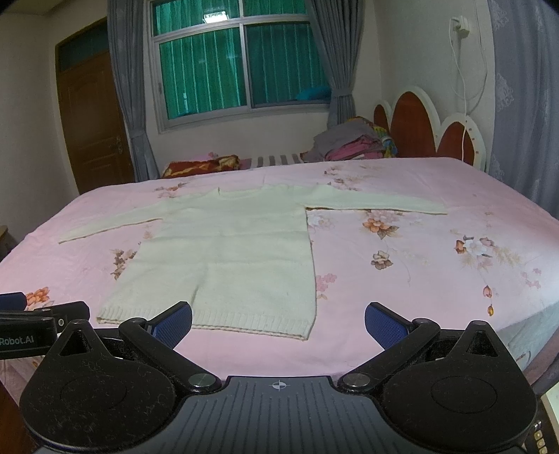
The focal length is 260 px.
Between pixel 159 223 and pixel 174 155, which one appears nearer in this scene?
pixel 159 223

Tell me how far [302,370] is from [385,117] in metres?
2.023

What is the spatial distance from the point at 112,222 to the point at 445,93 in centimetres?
160.9

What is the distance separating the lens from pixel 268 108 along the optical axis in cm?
205.9

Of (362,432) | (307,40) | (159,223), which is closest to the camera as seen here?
(362,432)

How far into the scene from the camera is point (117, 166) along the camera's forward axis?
2.052 metres

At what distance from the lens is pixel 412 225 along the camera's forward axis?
481mm

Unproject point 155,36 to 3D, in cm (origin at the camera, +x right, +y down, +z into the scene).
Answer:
(-111.8, -176.3, 170.1)

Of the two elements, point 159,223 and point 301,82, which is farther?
point 301,82

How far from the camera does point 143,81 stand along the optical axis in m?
1.821

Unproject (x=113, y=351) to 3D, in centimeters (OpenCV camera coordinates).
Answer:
(-5.9, 4.3, 7.1)

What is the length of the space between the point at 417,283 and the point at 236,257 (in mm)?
290

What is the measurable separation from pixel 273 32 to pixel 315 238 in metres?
2.157

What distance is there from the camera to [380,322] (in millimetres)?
103

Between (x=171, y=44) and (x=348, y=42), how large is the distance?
153.5 centimetres

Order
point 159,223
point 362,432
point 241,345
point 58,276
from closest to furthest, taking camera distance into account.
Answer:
point 362,432
point 241,345
point 58,276
point 159,223

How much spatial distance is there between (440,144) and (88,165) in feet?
9.433

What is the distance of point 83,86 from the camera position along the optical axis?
1676mm

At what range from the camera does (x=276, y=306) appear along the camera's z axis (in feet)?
1.066

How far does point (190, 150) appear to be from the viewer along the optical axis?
2.134m

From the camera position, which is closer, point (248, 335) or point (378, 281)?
point (248, 335)

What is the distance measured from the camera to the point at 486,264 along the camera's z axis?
0.335 m

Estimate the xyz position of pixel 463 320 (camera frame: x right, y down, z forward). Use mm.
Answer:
(236, 116, 256)
